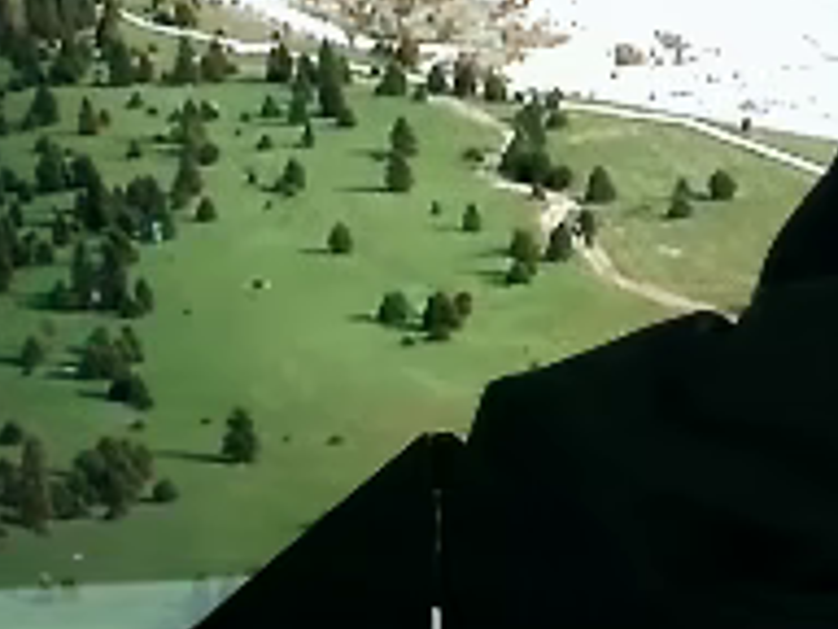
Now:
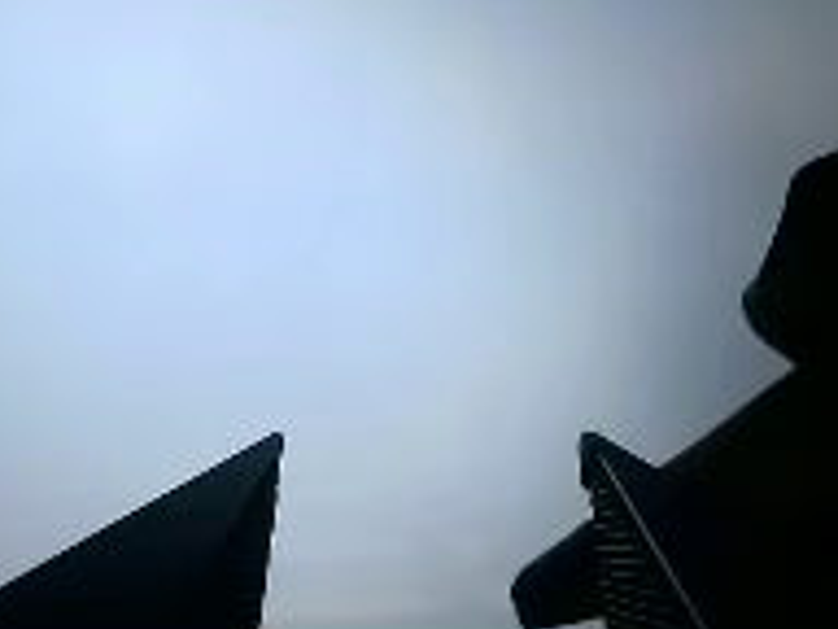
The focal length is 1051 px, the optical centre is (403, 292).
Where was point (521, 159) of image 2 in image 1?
out of view
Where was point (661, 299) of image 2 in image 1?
out of view
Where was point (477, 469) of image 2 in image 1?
out of view
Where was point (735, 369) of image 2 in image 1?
out of view
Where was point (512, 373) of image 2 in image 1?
out of view
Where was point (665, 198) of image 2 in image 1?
out of view
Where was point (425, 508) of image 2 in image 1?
out of view
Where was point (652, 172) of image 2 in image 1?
out of view
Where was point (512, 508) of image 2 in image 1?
out of view
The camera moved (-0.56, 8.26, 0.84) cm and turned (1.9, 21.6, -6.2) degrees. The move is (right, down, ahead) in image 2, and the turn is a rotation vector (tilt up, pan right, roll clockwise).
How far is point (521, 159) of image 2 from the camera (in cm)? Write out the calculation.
Match in image 1: out of view, so can't triangulate
Depth by eye ≈ 33.5 cm
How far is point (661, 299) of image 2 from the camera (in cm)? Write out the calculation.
Match in image 1: out of view, so can't triangulate
Depth by eye ≈ 34.8 cm
